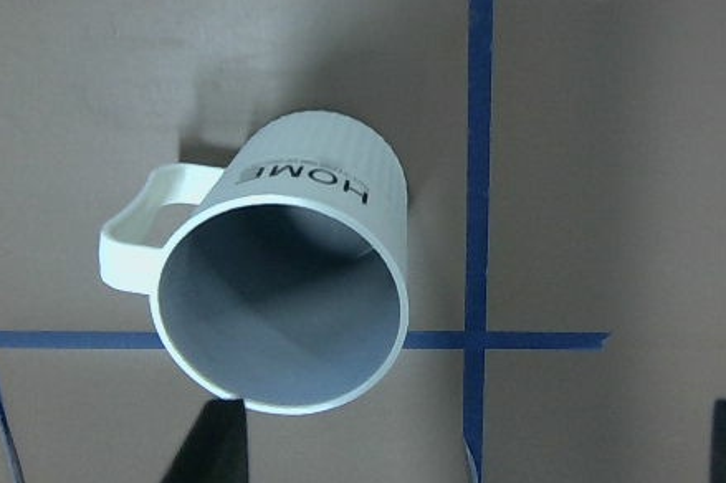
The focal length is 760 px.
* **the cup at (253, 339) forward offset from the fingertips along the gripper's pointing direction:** 10.0 centimetres
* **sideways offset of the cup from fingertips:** Left 6.8 centimetres
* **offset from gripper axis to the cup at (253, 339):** Left 6.8 centimetres; down 2.0 centimetres
